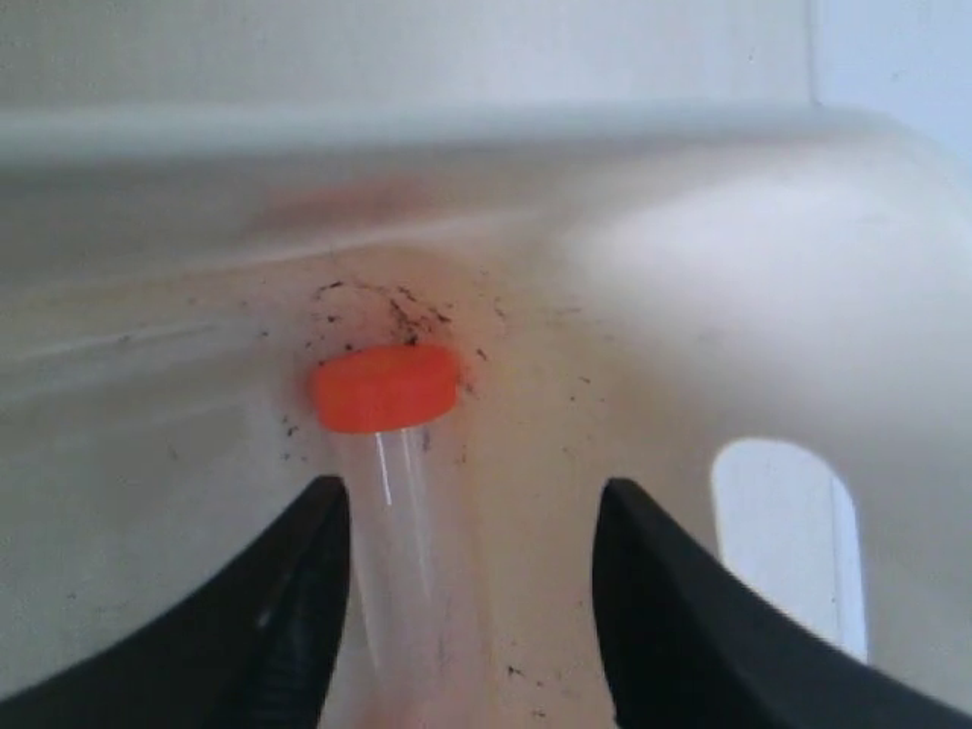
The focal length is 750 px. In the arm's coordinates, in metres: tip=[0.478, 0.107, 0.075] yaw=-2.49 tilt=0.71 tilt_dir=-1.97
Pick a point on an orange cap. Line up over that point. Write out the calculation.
Orange cap: pixel (383, 388)
Spot straight below the gripper: (287, 453)
Offset right in the picture ≈ 0.015 m
Offset up in the picture ≈ 0.016 m
Picture right, in the arm's axes = (cos(yaw), sin(yaw)) = (cos(-2.49), sin(-2.49)) = (-0.795, -0.606)
Picture up, in the arm's axes = (-sin(yaw), cos(yaw)) = (0.606, -0.795)
Move = offset right × picture right + offset up × picture up = 0.015 × (-0.795, -0.606) + 0.016 × (0.606, -0.795) = (-0.002, -0.022) m
Goal = tip + move = (0.478, 0.107) + (-0.002, -0.022) = (0.476, 0.085) m
Length of the move = √((-0.002)² + (-0.022)²) = 0.022 m
Lined up before the move (within 0.02 m)? 0.022 ≥ 0.02, so no
